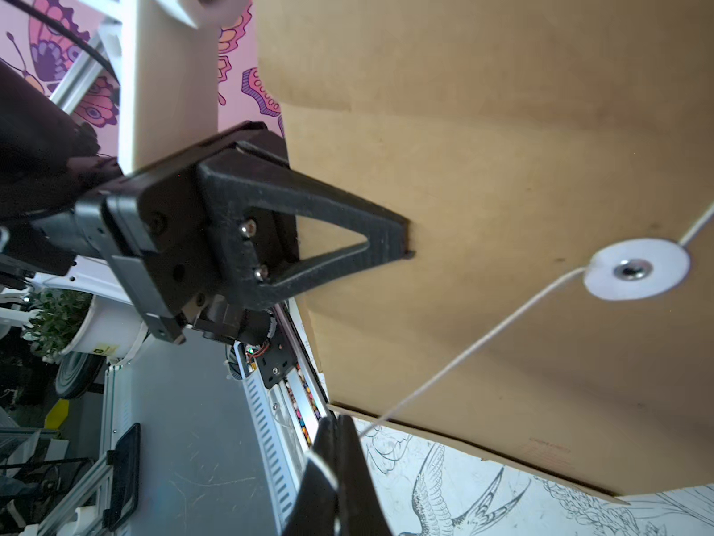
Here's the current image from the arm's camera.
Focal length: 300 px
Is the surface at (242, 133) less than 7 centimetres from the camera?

No

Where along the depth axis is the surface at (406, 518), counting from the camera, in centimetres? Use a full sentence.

The camera is separated from the surface at (406, 518) by 34.1 centimetres.

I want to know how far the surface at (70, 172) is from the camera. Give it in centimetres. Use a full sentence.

The range from the camera to the surface at (70, 172) is 13.1 centimetres.

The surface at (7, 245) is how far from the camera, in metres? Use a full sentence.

The surface at (7, 245) is at a depth of 0.144 metres.

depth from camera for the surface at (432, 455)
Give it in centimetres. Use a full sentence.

The surface at (432, 455) appears at a camera distance of 35.2 centimetres.

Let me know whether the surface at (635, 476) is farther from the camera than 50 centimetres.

No

